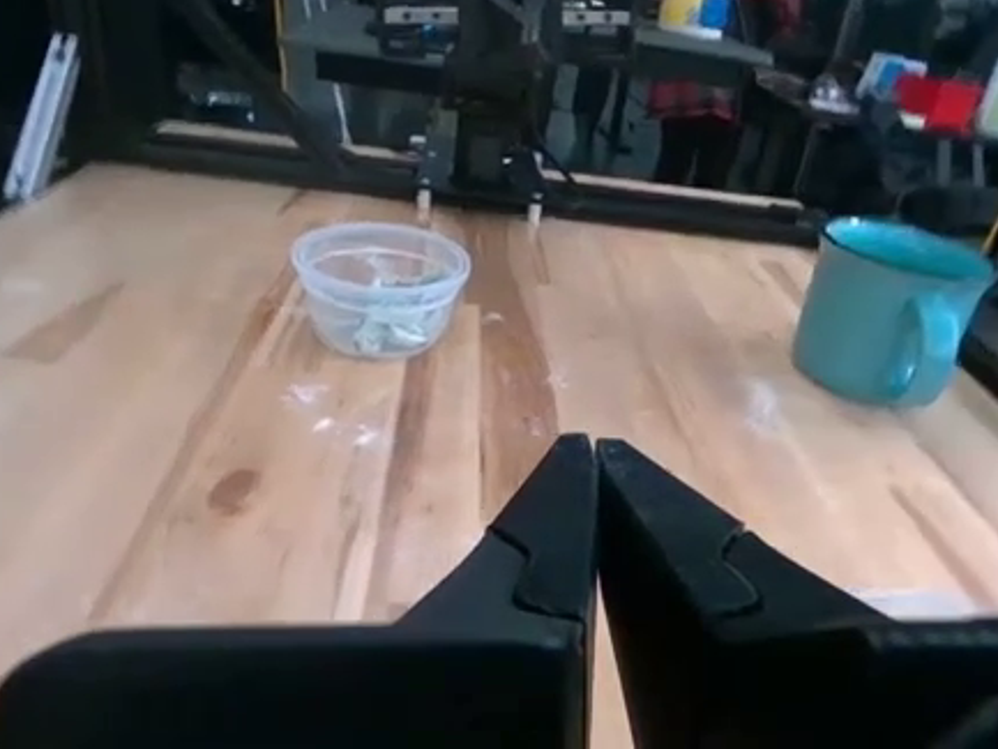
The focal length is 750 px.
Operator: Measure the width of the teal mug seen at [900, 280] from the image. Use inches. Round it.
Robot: It's about 4 in across.
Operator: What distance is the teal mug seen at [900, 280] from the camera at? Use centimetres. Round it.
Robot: The camera is 44 cm from the teal mug seen at [900, 280].
